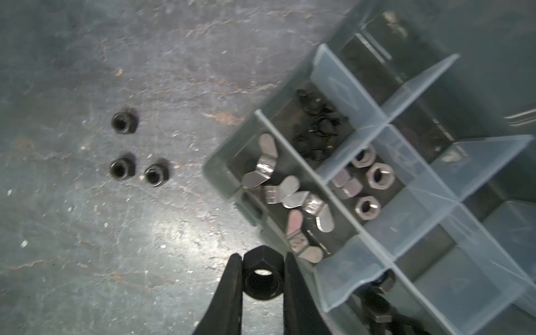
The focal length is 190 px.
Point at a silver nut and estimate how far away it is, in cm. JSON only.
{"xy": [380, 173], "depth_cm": 18.9}
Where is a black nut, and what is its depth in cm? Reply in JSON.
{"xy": [263, 263], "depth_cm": 8.7}
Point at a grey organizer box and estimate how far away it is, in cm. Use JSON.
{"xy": [483, 277], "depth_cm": 15.3}
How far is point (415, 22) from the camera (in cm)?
14.4
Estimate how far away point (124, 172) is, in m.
0.21
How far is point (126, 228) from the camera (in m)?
0.21
